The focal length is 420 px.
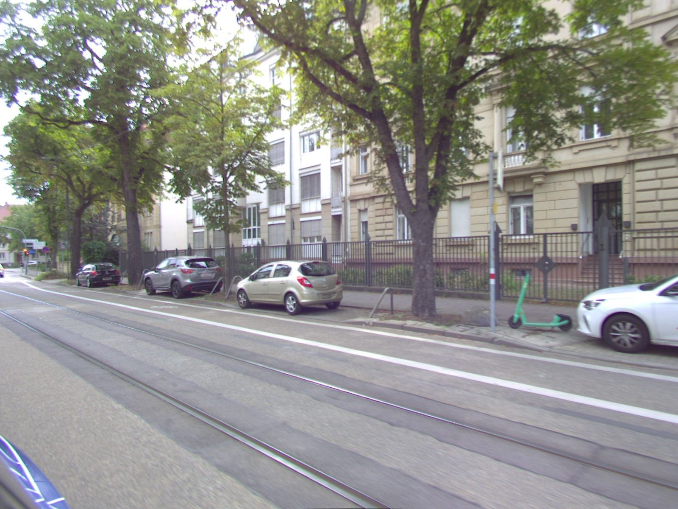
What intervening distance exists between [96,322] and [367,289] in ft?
29.7

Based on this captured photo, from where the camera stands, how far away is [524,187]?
17.8 meters

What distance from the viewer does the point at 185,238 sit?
48.5 meters

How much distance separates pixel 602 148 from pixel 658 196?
8.69 feet

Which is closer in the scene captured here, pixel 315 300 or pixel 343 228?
pixel 315 300

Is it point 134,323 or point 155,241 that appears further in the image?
point 155,241

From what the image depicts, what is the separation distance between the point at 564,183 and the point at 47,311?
19.8m

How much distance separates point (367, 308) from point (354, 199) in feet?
43.8

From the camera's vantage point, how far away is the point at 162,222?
46.8 m

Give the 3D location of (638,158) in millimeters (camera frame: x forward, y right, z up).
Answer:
(14696, 10735, 3360)

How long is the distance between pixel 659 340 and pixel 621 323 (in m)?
0.54

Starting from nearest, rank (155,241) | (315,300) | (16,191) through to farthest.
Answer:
(315,300) → (16,191) → (155,241)

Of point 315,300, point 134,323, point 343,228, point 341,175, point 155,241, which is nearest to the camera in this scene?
point 134,323

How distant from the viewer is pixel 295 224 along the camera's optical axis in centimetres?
2898

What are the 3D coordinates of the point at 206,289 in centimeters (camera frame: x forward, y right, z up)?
(1712, -527, -136)

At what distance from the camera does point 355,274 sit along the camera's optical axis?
17.6m

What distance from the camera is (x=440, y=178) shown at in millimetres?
9351

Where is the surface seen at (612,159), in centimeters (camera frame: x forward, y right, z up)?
(1529, 1018, 343)

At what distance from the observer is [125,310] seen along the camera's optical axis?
1304cm

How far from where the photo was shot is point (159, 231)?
46.5 metres

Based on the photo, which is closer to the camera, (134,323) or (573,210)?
(134,323)

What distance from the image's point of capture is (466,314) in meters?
10.3

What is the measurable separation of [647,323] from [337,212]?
2066 centimetres
